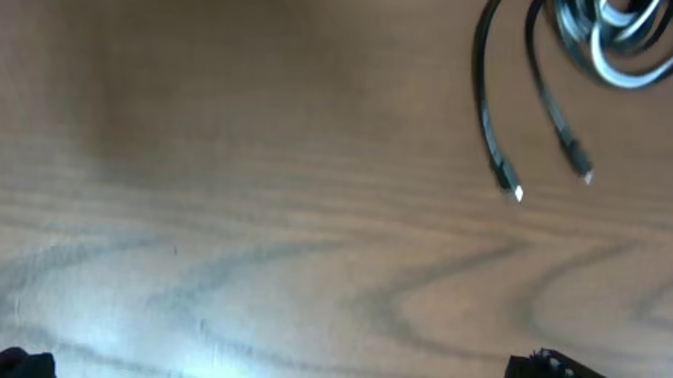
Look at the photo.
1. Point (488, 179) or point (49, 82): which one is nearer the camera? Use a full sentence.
Out of point (488, 179) and point (49, 82), closest to the camera is point (49, 82).
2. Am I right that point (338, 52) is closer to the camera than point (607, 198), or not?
Yep.
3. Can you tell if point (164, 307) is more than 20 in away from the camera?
Nope.
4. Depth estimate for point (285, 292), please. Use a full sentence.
The z-distance from the camera to point (285, 292) is 10.4 in.
